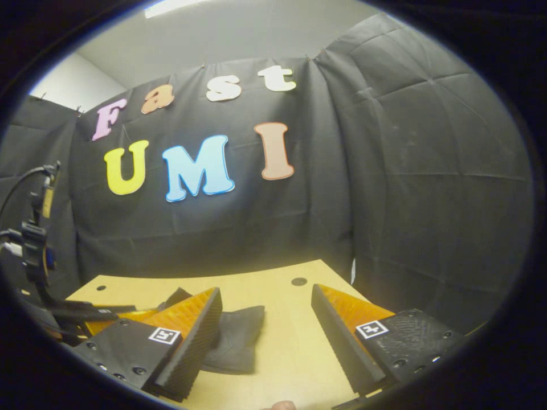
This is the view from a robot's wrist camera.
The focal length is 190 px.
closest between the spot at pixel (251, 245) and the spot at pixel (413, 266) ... the spot at pixel (413, 266)
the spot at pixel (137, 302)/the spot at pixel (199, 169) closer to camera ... the spot at pixel (137, 302)
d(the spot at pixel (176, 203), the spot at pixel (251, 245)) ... 17.4 in
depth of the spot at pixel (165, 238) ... 33.0 in
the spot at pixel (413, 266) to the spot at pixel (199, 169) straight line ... 40.6 in
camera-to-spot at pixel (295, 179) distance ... 34.9 in
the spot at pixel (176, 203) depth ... 33.0 in
